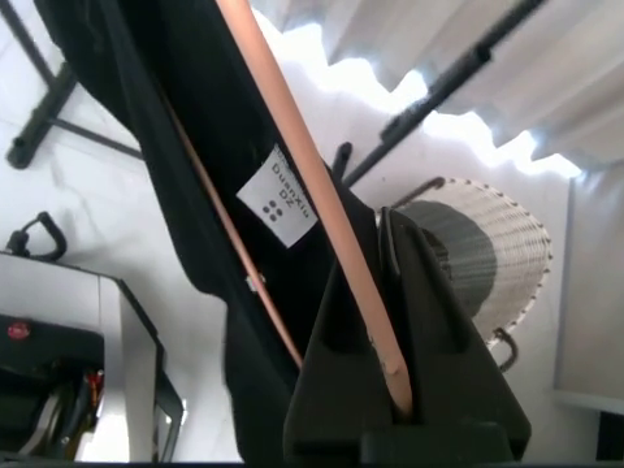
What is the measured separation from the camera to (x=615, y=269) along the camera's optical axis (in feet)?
3.865

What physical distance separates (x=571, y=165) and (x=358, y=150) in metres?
0.779

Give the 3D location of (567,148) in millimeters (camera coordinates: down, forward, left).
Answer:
(-272, 1269, -812)

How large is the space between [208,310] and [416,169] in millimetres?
708

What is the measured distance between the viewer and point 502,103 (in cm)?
118.1

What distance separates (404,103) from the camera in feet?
4.108

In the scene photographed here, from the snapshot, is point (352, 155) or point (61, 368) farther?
point (352, 155)

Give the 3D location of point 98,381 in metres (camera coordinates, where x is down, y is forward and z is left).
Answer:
(0.269, 0.785, 0.389)

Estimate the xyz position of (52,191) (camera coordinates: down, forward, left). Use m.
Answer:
(-0.096, 0.987, 0.588)

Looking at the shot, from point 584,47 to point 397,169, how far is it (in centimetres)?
54.7

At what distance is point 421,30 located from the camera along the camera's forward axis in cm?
102.1

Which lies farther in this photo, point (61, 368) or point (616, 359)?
point (616, 359)

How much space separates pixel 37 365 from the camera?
28.84 inches

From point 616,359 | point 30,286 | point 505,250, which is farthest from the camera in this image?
point 616,359

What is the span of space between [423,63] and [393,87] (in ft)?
0.376

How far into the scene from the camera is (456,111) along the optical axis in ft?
4.126

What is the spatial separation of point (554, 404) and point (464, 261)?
0.625 metres

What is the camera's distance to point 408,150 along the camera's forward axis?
1245 mm

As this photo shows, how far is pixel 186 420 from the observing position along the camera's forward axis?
0.963 m

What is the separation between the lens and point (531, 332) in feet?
4.132

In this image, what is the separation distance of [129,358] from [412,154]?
3.004 ft

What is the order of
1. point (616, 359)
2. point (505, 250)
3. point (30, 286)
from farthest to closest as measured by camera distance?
point (616, 359)
point (505, 250)
point (30, 286)
